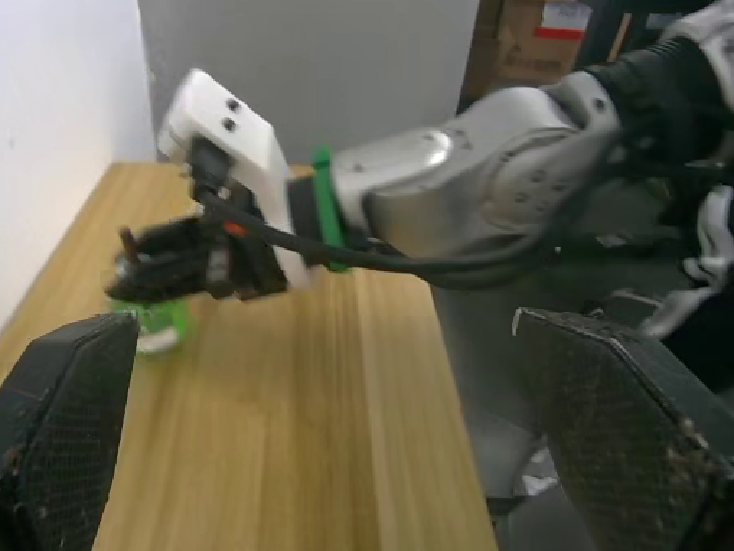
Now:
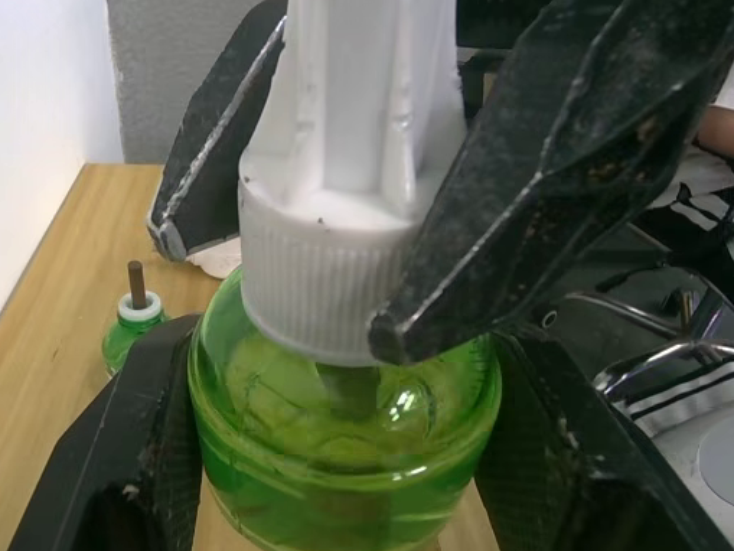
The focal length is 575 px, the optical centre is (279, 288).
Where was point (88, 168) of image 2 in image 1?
[115, 166]
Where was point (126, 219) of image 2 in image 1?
[143, 215]
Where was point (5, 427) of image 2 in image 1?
hidden
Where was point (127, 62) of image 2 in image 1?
[158, 64]
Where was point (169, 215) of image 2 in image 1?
moved
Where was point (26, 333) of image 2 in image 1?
[37, 327]
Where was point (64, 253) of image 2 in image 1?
[81, 251]
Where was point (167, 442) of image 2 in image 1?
on the gripper
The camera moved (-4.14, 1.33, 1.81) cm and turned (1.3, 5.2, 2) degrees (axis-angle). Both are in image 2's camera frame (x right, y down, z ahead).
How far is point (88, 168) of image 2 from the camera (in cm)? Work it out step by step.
Match in image 1: (115, 166)
Lens distortion: small
Without the rotation = (115, 166) rotated by (-1.3, -5.2, -2) degrees = (54, 183)
Parallax in x = 54 − 88 = -34 px
Pixels from centre = 54 − 279 = -225 px
Depth = (focal length × move right − pixels from centre × move ahead) ÷ parallax = (575 × (-4.14) − (-225) × 1.81) ÷ (-34) = (-2380.5 − (-407.25)) ÷ (-34) = -1973.25 ÷ (-34) = 58.0 cm
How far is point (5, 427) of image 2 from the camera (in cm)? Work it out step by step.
Match in image 1: hidden, so can't triangulate
Depth ≈ 29.9 cm
